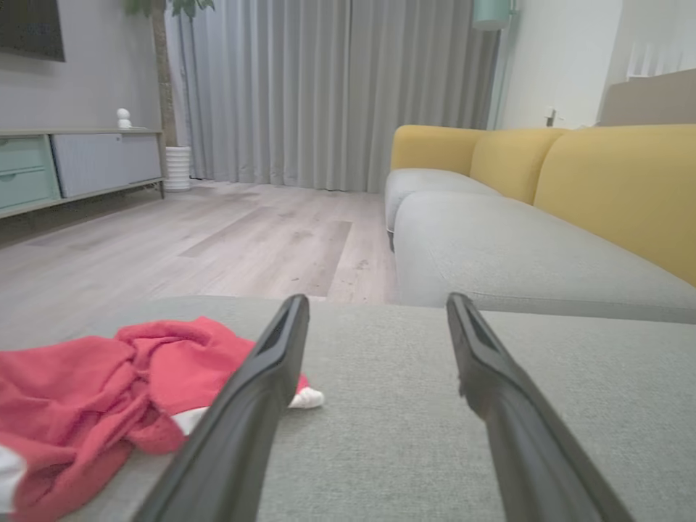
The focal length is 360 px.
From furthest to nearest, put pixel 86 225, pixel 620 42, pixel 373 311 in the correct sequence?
pixel 86 225 > pixel 620 42 > pixel 373 311

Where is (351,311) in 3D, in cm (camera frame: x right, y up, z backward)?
(0.5, -6.2, -43.2)

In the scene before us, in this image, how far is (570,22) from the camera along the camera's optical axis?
191.7cm

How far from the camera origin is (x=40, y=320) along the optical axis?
107.4cm

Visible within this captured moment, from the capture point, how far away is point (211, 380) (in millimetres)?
236

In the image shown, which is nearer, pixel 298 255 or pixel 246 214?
pixel 298 255

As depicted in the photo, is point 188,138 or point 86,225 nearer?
point 86,225

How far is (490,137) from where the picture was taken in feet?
7.44

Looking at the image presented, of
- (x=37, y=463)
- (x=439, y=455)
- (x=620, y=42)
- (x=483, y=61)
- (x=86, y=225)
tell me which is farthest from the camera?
(x=483, y=61)

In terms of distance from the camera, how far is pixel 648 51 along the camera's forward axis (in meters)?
1.47

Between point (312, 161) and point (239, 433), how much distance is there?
372.4 centimetres

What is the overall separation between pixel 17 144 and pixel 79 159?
0.34m

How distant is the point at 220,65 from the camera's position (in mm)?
3433

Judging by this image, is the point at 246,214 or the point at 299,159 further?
the point at 299,159

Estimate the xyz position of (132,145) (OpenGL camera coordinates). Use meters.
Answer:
(-1.375, 0.738, -2.369)

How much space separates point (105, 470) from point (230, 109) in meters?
3.83

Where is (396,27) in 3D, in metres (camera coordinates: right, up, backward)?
(0.439, 2.097, -3.205)

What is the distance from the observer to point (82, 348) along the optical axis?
0.804ft

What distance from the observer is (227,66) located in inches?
135.05

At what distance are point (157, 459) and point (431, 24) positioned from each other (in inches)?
150.00

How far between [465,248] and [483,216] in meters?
0.37

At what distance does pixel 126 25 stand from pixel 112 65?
1.183 ft

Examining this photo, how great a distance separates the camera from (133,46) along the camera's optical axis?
9.040 ft
